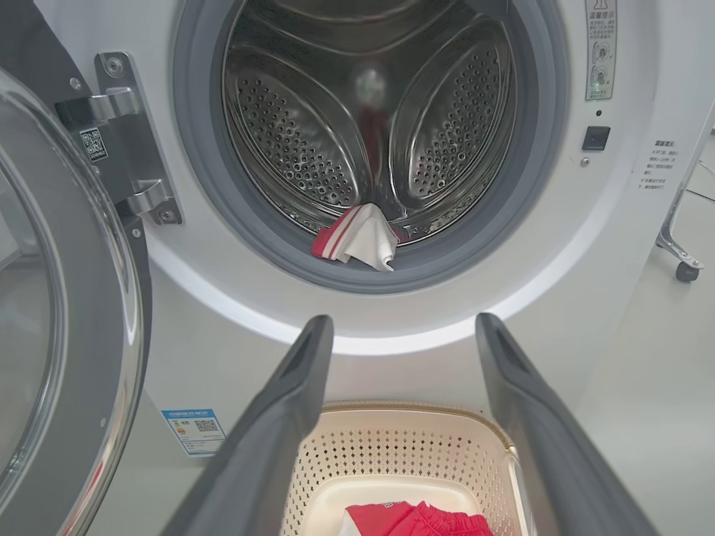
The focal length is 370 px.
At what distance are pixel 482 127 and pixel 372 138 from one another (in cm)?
11.5

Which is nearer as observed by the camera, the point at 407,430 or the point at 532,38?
the point at 532,38

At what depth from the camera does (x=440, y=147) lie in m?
0.389

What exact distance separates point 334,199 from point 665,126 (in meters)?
0.325

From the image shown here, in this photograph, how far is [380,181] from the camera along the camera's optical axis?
1.369ft

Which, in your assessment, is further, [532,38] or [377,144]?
[377,144]

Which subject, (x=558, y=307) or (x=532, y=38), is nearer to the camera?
(x=532, y=38)

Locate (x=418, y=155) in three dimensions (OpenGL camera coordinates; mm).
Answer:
(68, 123, -399)

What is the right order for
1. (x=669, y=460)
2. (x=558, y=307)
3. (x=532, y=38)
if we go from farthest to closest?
(x=669, y=460)
(x=558, y=307)
(x=532, y=38)

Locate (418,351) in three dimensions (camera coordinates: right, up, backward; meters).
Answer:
(0.075, -0.103, -0.438)

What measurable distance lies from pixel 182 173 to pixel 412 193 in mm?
230

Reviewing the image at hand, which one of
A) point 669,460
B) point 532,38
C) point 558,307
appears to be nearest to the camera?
point 532,38

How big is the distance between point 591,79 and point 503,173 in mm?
106

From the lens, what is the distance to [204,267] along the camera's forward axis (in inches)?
15.74

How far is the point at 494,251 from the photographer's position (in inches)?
14.89

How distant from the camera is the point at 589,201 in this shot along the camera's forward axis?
338 mm

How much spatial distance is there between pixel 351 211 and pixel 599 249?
0.883 feet

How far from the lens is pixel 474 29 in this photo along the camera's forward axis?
328mm

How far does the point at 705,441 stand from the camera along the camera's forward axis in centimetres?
61.2

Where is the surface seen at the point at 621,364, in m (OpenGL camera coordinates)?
(0.611, -0.223, -0.767)

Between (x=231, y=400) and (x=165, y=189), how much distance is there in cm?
28.1

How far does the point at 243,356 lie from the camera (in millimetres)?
445

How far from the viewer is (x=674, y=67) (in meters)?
0.262
